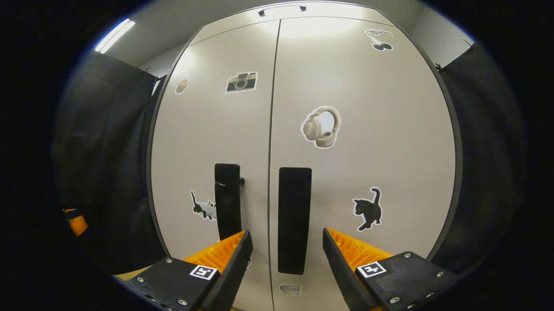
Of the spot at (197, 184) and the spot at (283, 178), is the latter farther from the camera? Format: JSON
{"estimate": false}
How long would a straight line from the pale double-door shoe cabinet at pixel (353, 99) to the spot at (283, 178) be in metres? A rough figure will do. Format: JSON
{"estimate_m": 0.13}
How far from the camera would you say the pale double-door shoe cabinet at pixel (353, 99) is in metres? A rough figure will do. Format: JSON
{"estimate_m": 0.16}
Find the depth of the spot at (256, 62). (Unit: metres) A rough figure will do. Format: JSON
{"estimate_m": 0.20}
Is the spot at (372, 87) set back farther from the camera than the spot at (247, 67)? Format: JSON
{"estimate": false}
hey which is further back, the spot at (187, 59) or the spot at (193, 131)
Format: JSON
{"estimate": "spot at (187, 59)"}
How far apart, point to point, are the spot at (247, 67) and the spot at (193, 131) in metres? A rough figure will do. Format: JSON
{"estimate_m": 0.14}
